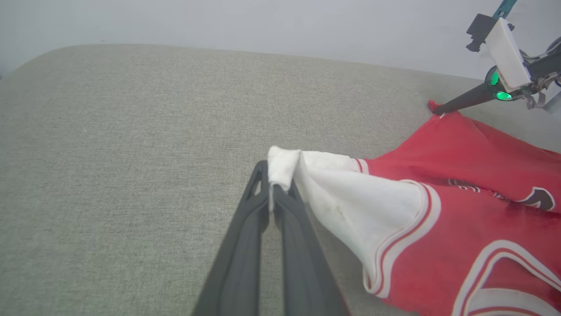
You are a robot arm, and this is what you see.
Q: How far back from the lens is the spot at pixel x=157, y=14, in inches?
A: It's 19.7in away.
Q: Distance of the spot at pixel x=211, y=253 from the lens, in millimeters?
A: It's 164mm away.
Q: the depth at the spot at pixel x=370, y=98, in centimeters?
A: I'd say 33.4cm.
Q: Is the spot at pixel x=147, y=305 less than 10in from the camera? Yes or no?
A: yes
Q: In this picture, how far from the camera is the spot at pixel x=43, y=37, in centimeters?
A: It's roughly 50.2cm from the lens.
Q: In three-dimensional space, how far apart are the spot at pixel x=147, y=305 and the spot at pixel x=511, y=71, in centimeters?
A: roughly 40.9cm
